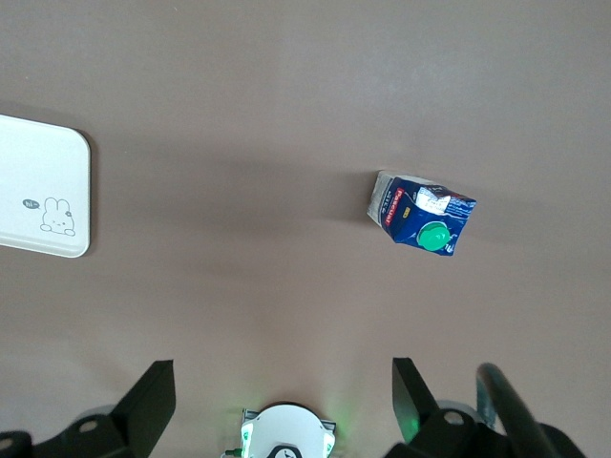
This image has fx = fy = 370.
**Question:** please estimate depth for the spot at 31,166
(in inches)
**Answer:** 23.2in

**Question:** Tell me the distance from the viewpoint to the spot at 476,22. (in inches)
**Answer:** 19.8in

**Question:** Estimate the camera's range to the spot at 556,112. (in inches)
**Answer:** 21.0in

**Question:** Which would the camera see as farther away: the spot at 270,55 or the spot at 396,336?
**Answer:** The spot at 396,336

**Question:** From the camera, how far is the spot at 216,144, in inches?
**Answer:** 22.5in

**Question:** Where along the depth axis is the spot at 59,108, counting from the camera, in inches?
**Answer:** 22.2in

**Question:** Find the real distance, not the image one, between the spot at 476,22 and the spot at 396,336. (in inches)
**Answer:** 20.0in

